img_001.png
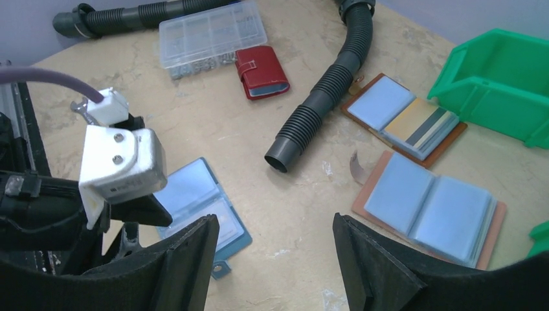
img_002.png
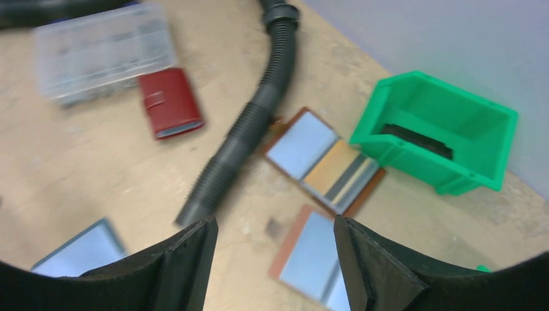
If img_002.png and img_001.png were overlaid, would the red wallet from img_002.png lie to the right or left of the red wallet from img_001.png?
left
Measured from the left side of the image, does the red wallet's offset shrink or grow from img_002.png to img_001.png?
grow
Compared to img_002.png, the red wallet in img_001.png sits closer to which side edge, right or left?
right
